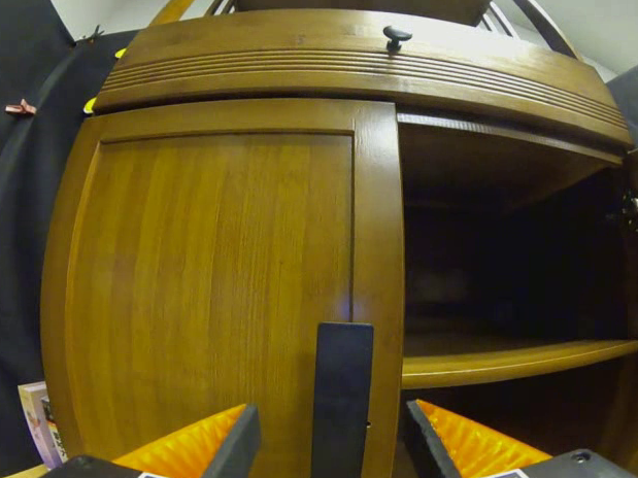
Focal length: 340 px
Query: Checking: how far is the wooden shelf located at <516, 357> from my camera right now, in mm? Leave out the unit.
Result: 226
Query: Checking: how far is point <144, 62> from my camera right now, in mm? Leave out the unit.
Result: 258
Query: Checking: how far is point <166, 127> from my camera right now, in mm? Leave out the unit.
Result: 233
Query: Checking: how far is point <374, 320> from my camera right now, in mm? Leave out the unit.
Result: 200
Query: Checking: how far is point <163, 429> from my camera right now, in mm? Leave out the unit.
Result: 183
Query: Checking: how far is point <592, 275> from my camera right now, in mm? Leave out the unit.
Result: 294
